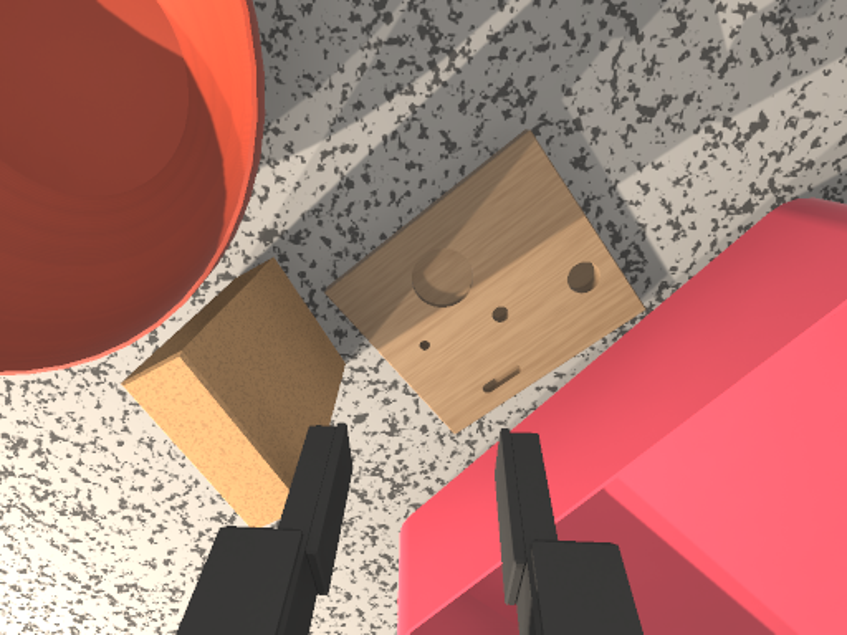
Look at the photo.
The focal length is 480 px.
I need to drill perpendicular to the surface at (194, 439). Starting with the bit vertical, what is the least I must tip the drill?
0 deg
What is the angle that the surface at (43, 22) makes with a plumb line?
90 deg
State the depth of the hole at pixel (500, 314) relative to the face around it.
5 mm
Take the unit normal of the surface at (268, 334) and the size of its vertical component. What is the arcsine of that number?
0 deg
